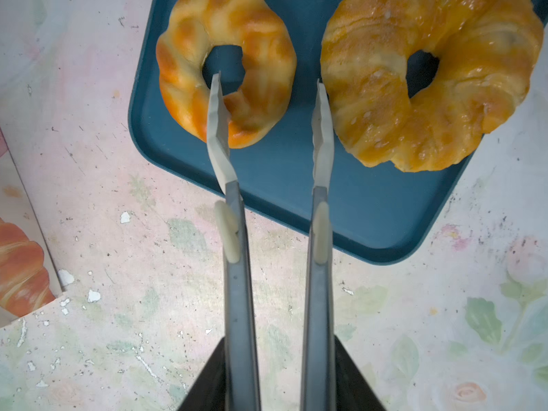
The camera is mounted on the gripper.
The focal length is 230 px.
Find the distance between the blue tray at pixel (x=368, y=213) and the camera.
The blue tray at pixel (x=368, y=213) sits about 20.5 centimeters away.

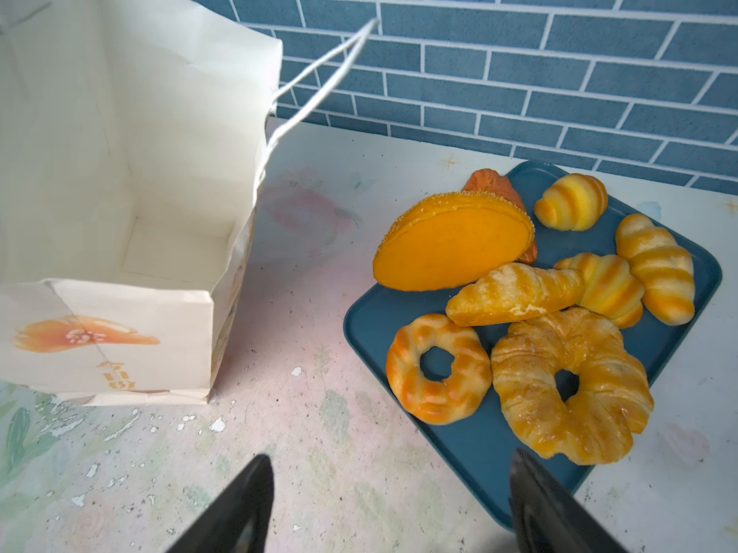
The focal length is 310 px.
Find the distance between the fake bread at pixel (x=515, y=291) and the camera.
The fake bread at pixel (x=515, y=291) sits about 29.4 centimeters away.

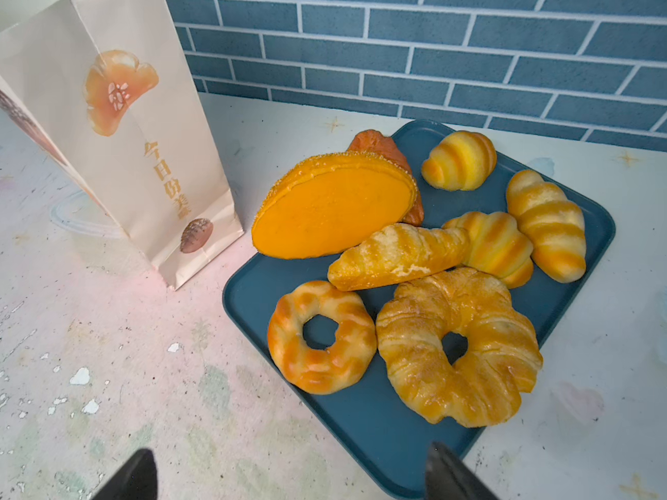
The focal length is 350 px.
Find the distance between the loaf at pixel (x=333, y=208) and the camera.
The loaf at pixel (x=333, y=208) sits about 36.9 centimeters away.

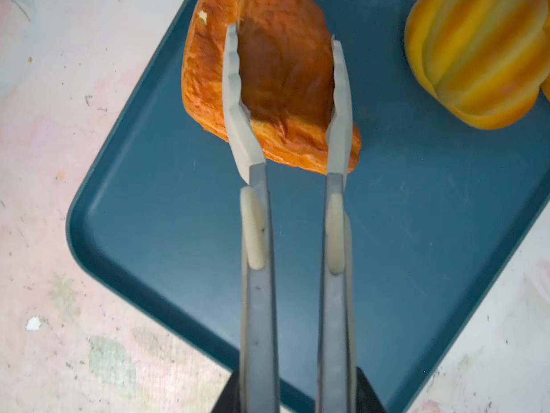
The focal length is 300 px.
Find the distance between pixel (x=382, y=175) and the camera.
Pixel (x=382, y=175) sits about 20.8 centimeters away.

